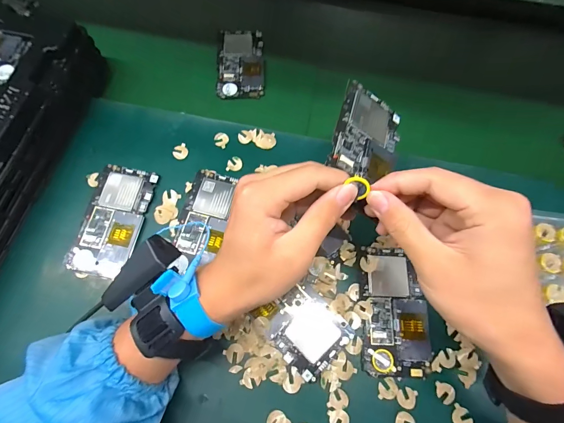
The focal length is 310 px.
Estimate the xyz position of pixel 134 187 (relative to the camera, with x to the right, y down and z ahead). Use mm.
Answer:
(-171, -27, 361)

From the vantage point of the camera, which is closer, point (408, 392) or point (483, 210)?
point (483, 210)

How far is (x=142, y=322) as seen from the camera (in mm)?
237

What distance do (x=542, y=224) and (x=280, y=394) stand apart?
317 millimetres

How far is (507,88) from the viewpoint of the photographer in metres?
0.566

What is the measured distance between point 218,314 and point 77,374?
0.362 feet

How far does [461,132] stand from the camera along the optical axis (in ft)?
2.019

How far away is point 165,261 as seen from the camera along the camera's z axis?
26.8cm

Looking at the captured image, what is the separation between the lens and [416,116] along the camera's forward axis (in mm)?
663

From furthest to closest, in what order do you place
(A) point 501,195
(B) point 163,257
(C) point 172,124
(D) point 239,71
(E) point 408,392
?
(D) point 239,71
(C) point 172,124
(E) point 408,392
(B) point 163,257
(A) point 501,195

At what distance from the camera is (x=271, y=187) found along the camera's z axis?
0.690 ft

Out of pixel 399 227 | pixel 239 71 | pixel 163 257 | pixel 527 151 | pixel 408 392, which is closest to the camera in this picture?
pixel 399 227

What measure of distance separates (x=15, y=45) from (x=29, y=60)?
4.3 cm

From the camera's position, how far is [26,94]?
0.334 meters

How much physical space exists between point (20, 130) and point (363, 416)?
0.447m

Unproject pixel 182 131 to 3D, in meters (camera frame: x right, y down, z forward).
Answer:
(-0.127, -0.102, 0.396)

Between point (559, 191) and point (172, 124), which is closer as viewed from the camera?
point (172, 124)

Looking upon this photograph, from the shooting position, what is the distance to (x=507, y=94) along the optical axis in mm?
567

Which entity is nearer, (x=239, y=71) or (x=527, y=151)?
(x=239, y=71)

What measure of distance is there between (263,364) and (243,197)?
0.181 m

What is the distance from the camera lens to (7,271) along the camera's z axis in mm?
342

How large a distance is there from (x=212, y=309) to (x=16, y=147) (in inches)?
11.18

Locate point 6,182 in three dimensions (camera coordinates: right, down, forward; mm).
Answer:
(-288, -30, 325)
